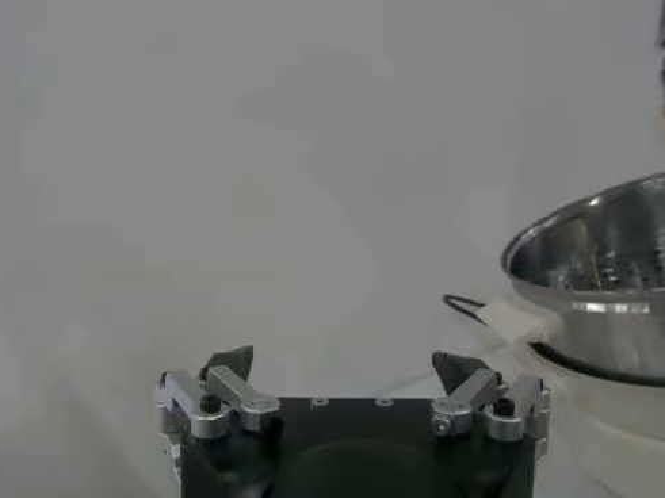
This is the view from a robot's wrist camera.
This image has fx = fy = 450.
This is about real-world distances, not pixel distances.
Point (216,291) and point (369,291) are 22.3 cm apart.
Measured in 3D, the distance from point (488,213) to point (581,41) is 27.1 cm.
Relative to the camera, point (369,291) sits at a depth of 66.2 cm.
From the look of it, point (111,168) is 59.9 cm from the camera.
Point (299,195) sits 62.8 cm from the camera.
